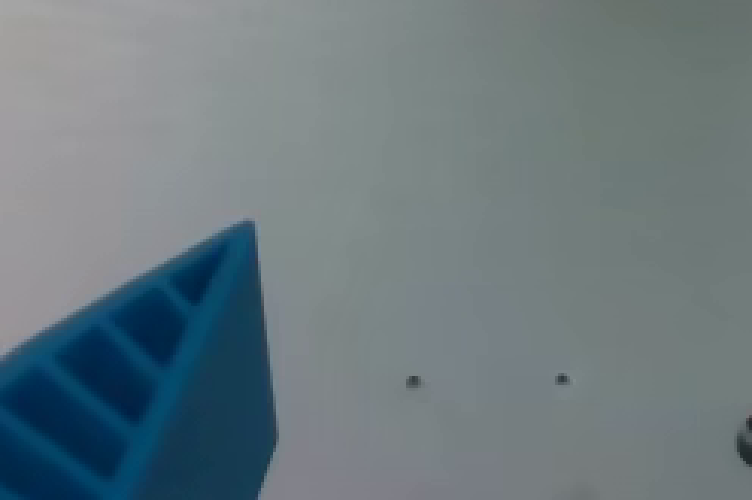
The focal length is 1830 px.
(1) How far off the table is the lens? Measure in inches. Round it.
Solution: 16 inches
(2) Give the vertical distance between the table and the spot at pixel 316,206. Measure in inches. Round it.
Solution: 0 inches
